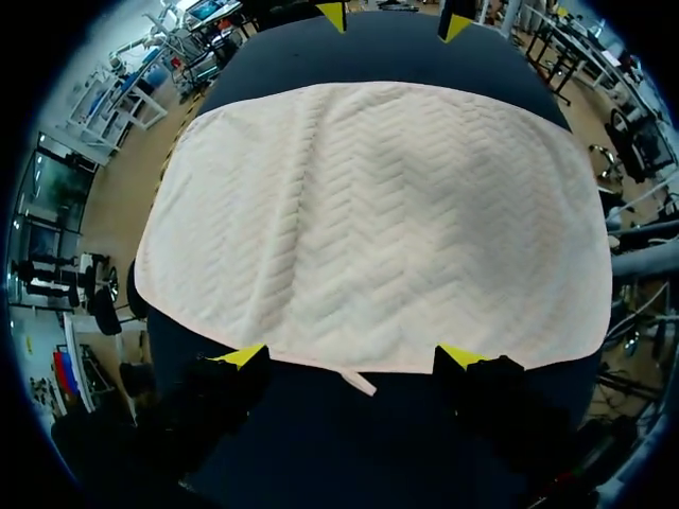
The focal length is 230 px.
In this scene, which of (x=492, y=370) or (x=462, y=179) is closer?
(x=492, y=370)

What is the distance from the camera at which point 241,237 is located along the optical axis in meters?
0.21

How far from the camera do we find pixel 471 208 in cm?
19.0

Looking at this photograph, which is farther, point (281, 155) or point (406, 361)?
point (281, 155)

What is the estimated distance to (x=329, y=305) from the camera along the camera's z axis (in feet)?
0.64

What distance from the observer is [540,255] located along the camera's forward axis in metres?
0.17

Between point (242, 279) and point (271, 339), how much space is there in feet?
0.22

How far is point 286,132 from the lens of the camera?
226 millimetres

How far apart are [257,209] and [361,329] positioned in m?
0.16

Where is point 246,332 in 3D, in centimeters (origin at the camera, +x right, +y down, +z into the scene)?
(-9.8, 6.6, 19.3)

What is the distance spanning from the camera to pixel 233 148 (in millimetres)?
236

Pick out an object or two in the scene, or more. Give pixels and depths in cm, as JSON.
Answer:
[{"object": "towel", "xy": [371, 223], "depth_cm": 20.1}]

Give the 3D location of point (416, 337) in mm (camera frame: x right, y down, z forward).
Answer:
(59, 65, 183)

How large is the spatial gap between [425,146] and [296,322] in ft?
0.72

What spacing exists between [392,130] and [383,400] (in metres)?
0.27

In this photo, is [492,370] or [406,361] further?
[406,361]

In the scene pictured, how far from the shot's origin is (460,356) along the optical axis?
0.08 metres

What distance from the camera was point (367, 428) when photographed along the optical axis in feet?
0.57
